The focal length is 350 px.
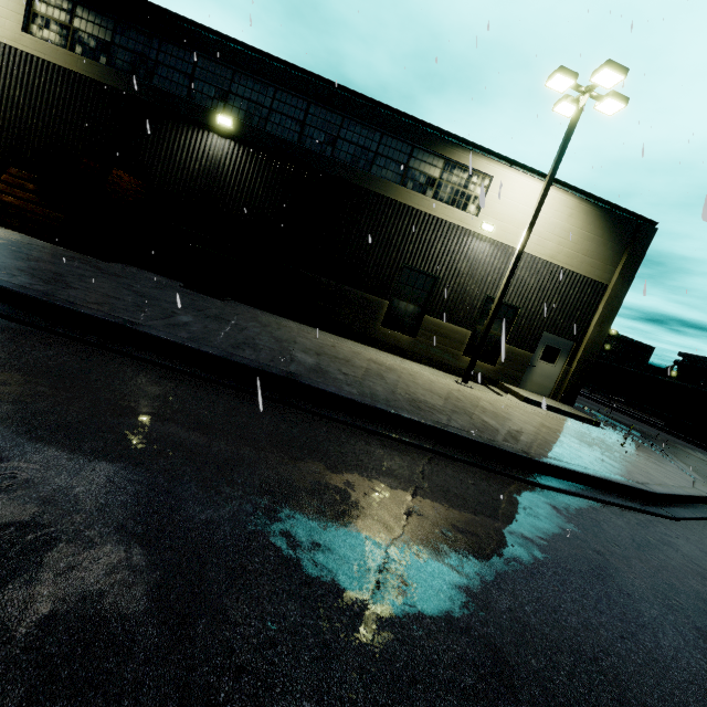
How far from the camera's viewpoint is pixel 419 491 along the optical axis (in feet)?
12.6

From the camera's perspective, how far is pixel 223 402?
4.23 meters

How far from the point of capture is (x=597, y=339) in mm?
14102

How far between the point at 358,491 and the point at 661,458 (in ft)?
39.9

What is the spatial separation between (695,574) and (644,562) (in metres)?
0.85

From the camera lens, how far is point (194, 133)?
39.4ft

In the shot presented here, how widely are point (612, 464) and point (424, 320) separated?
7.61 meters

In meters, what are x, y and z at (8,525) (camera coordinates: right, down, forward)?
(-1.81, 0.90, 1.86)

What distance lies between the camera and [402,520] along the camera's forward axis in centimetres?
318

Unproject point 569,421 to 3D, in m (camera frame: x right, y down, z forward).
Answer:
(7.24, 2.28, 11.85)

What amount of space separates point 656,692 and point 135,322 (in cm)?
647

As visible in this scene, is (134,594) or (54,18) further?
(54,18)

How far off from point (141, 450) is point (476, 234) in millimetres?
13227

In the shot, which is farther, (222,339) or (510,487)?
(222,339)

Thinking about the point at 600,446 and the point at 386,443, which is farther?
the point at 600,446

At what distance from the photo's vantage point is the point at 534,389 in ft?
48.2

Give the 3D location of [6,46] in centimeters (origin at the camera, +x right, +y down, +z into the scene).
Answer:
(-1102, -972, 1121)

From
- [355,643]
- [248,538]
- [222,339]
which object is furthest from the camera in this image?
[222,339]

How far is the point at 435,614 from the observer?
7.50ft

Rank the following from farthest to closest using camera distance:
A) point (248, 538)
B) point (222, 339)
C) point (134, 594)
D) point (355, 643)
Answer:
point (222, 339)
point (248, 538)
point (355, 643)
point (134, 594)

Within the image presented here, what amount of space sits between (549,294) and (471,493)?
1211cm

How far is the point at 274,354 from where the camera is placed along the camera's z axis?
628 cm

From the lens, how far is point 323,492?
3164mm
